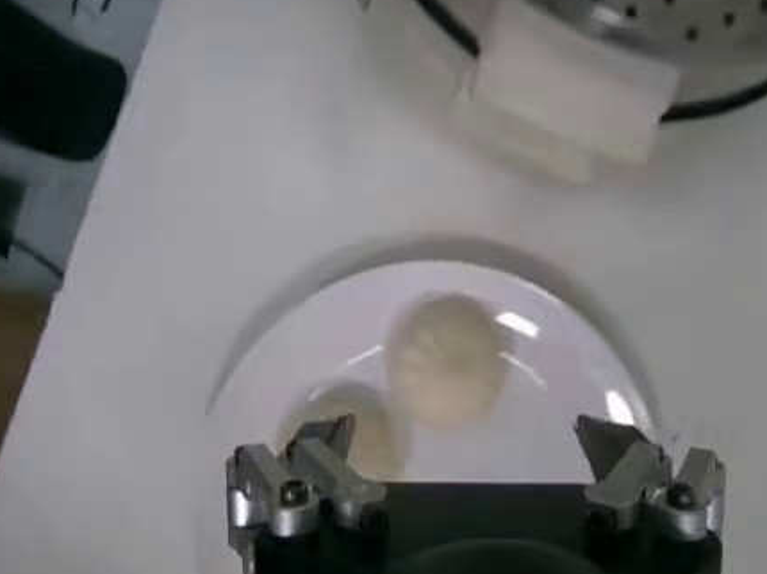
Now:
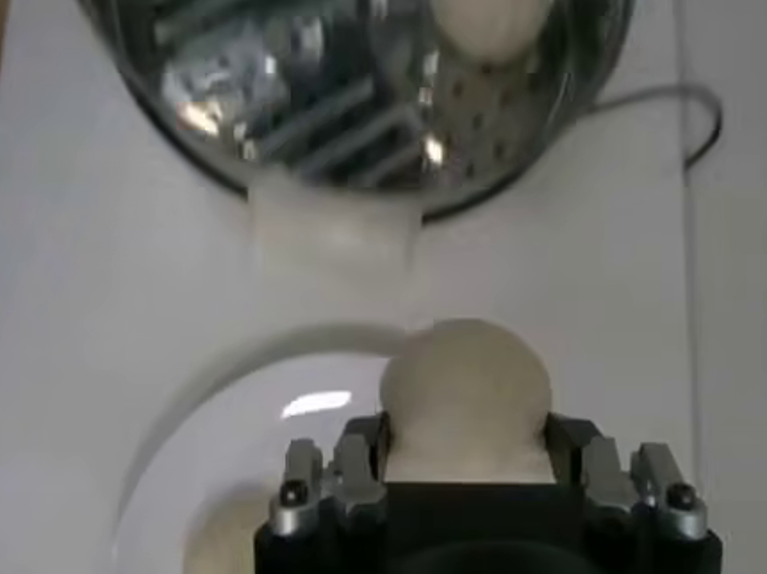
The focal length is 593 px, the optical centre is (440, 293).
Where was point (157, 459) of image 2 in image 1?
[279, 332]
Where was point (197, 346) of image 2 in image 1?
[338, 228]
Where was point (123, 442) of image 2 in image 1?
[244, 310]
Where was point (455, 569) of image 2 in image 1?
on the gripper
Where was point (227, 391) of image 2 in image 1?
[364, 278]
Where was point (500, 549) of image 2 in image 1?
on the gripper
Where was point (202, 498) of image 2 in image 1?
[313, 386]
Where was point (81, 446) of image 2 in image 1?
[201, 303]
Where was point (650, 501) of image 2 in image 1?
on the gripper
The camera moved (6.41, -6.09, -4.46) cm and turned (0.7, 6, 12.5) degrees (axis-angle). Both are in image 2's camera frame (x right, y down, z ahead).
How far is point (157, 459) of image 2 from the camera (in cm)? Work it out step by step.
Same point in image 1: (279, 332)
Lens distortion: small
Without the rotation = (279, 332) rotated by (-0.7, -6, -12.5) degrees = (224, 383)
Shift in y = 383 − 459 = -76 px
Pixels from centre = 383 − 293 = 90 px
Depth = (focal length × move down − pixels from centre × move ahead) ÷ shift = (593 × (-6.09) − 90 × (-4.46)) ÷ (-76) = (-3611.37 − (-401.4)) ÷ (-76) = -3209.97 ÷ (-76) = 42.2 cm
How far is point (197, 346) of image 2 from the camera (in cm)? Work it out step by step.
Same point in image 1: (338, 228)
Lens distortion: small
Without the rotation = (338, 228) rotated by (-0.7, -6, -12.5) degrees = (262, 265)
Shift in y = 265 − 346 = -81 px
Pixels from centre = 265 − 293 = -28 px
Depth = (focal length × move down − pixels from centre × move ahead) ÷ shift = (593 × (-6.09) − (-28) × (-4.46)) ÷ (-81) = (-3611.37 − 124.88) ÷ (-81) = -3736.25 ÷ (-81) = 46.1 cm
